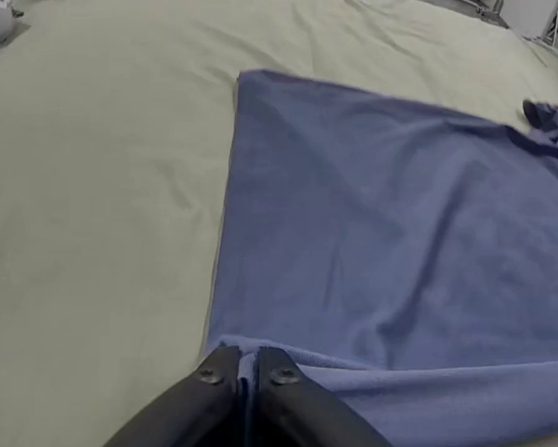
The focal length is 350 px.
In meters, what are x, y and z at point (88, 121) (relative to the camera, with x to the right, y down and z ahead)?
(-0.200, -0.106, 0.324)

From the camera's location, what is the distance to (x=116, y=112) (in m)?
0.34

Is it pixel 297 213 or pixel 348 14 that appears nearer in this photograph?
pixel 297 213

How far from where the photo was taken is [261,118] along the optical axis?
1.164 ft

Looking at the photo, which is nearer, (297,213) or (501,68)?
(297,213)

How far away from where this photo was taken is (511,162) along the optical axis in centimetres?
40.1

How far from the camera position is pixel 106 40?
0.44m

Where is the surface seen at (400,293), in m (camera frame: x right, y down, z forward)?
(0.095, 0.055, 0.263)

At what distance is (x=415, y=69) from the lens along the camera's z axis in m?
0.51

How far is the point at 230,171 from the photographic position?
1.011 feet

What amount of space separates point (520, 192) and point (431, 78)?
240 mm

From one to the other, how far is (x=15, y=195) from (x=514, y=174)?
0.55m

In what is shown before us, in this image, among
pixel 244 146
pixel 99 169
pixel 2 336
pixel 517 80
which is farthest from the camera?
pixel 517 80

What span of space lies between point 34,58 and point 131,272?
1.314 feet

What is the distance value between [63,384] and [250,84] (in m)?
0.35

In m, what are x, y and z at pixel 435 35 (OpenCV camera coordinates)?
(0.343, -0.391, 0.639)

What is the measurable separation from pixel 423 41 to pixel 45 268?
709 mm

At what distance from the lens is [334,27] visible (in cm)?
55.9

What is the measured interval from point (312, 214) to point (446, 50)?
0.55 metres

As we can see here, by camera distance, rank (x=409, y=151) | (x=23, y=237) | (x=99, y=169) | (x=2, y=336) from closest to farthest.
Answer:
(x=2, y=336), (x=23, y=237), (x=99, y=169), (x=409, y=151)

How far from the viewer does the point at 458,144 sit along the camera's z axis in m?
0.39

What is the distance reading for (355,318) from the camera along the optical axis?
9.61 inches

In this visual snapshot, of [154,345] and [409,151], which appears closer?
[154,345]
